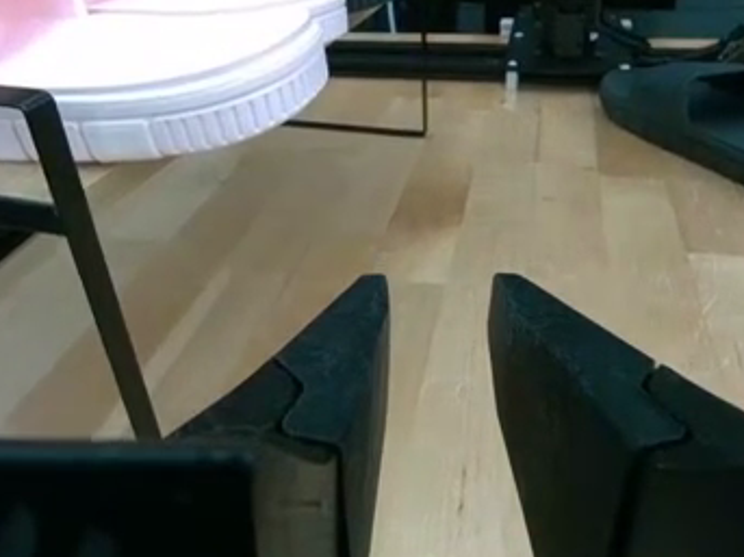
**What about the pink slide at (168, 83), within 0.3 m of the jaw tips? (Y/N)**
Y

